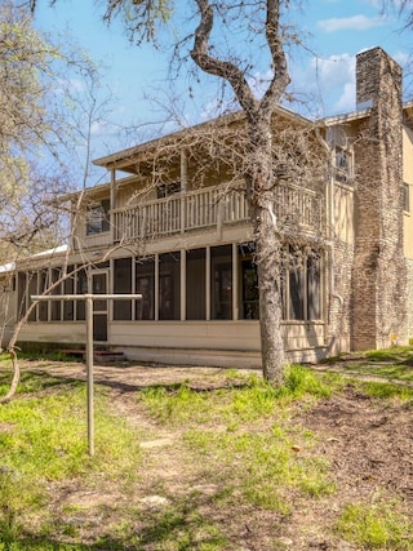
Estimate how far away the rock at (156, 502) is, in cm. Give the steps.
Endpoints: (139, 504), (169, 500)
Real span ≈ 27.1 cm
Span in the image = sqrt((169 - 139)^2 + (504 - 500)^2) = 30 px
Focal length ≈ 530 px
Depth = focal length * real span / span in the image = 530 * 27.1 / 30 = 478.8 cm
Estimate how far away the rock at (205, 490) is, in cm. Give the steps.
Endpoints: (189, 489), (218, 489)
Real span ≈ 27.7 cm
Span in the image = 218 - 189 = 29 px
Depth = focal length * real span / span in the image = 530 * 27.7 / 29 = 506.2 cm
